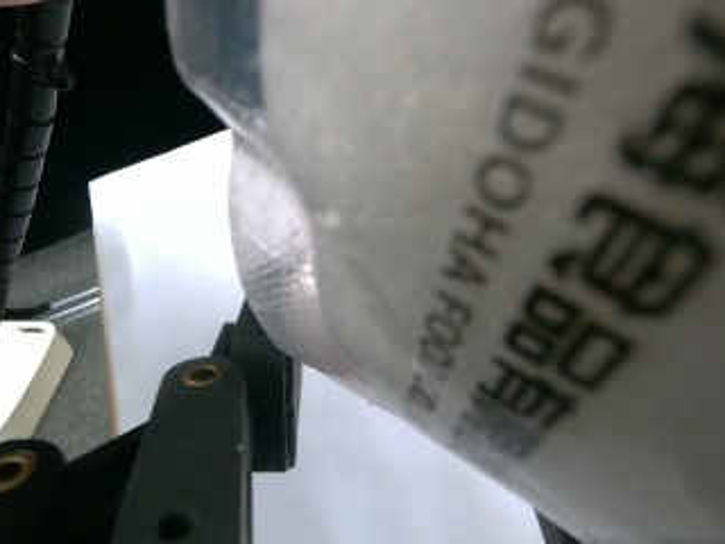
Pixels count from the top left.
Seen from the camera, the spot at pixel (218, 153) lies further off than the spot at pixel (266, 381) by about 26.4 cm.
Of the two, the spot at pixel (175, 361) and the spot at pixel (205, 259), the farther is the spot at pixel (205, 259).
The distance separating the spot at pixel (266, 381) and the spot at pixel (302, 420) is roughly 13.6 cm.
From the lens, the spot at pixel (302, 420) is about 21.5 cm away.
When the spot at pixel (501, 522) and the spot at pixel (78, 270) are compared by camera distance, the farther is the spot at pixel (78, 270).
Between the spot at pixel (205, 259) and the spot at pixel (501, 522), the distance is 20.3 cm.
